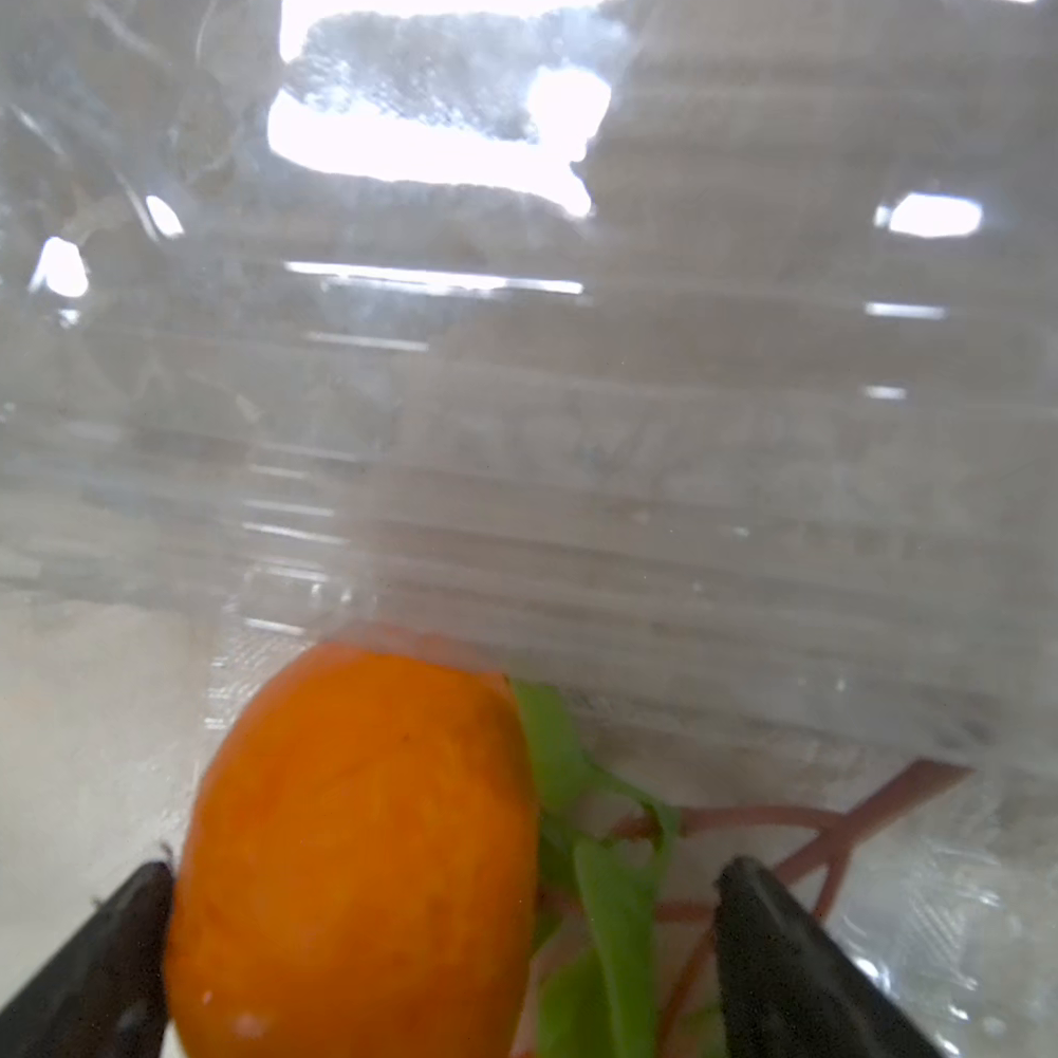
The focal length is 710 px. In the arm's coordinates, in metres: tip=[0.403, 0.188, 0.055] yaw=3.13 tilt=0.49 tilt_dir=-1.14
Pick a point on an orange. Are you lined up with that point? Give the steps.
Orange: pixel (365, 963)
Going straight down, the gripper lands at: (453, 916)
Error right in the image ~ -0.005 m
Error up in the image ~ 0.006 m, ignoring height (the point only appears below the landing spot because of the viewpoint)
Image right, in the arm's axes = (cos(yaw), sin(yaw)) = (cos(3.13), sin(3.13)) = (-1.000, 0.012)
Image up, in the arm's axes = (-sin(yaw), cos(yaw)) = (-0.012, -1.000)
Move = error right * image right + error up * image up = -0.005 * (-1.000, 0.012) + 0.006 * (-0.012, -1.000) = (0.005, -0.006) m
Goal = tip + move = (0.403, 0.188) + (0.005, -0.006) = (0.408, 0.182) m
Length of the move = sqrt(0.005**2 + (-0.006)**2) = 0.008 m
Lined up (within 0.02 m)? 0.008 < 0.02, so yes
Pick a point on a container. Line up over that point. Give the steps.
Container: pixel (766, 308)
Going straight down, the gripper lands at: (453, 916)
Error right in the image ~ 0.044 m
Error up in the image ~ 0.082 m
Image right, in the arm's axes = (cos(yaw), sin(yaw)) = (cos(3.13), sin(3.13)) = (-1.000, 0.012)
Image up, in the arm's axes = (-sin(yaw), cos(yaw)) = (-0.012, -1.000)
Move = error right * image right + error up * image up = 0.044 * (-1.000, 0.012) + 0.082 * (-0.012, -1.000) = (-0.045, -0.081) m
Goal = tip + move = (0.403, 0.188) + (-0.045, -0.081) = (0.358, 0.107) m
Length of the move = sqrt((-0.045)**2 + (-0.081)**2) = 0.093 m
Lined up before the move (within 0.02 m)? 0.093 >= 0.02, so no
